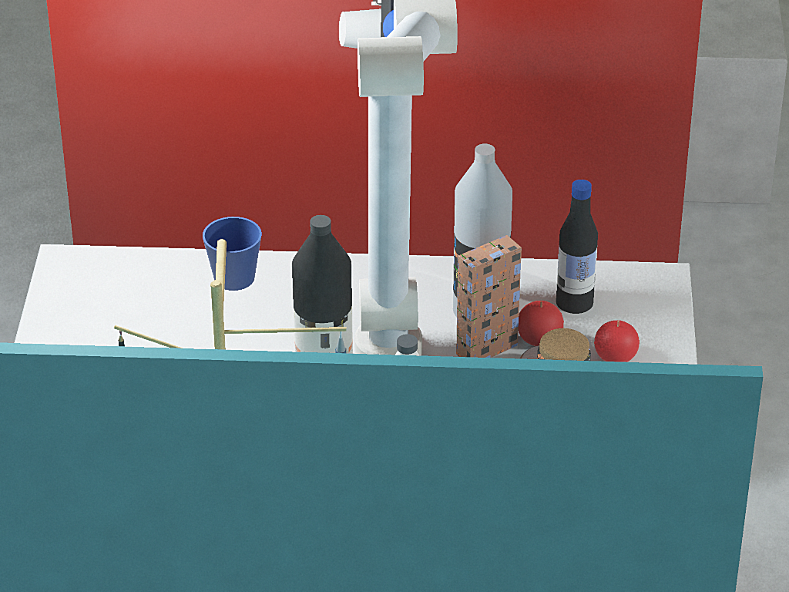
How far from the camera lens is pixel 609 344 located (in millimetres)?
3624

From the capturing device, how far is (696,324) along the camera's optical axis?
16.604ft

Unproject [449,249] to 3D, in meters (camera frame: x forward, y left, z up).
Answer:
(4.232, -0.098, 0.083)

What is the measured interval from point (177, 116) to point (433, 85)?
0.446 meters

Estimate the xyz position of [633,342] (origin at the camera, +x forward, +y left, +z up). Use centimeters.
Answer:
(363.0, -36.6, -7.1)

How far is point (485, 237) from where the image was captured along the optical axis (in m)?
3.622

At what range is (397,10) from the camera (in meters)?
3.381

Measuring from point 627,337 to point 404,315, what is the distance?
13.54 inches

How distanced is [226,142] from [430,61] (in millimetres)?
396

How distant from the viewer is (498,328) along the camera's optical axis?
3647 mm

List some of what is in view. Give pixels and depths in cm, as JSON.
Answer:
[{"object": "cup", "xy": [237, 250], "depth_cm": 349.4}]

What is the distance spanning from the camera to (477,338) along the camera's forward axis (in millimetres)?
3630

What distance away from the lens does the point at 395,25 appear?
3.401 meters

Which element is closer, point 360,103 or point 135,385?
point 135,385

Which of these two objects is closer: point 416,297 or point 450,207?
point 416,297

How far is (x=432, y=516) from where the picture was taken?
3058 millimetres

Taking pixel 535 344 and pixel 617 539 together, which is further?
pixel 535 344

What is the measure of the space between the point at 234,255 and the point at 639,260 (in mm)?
1055
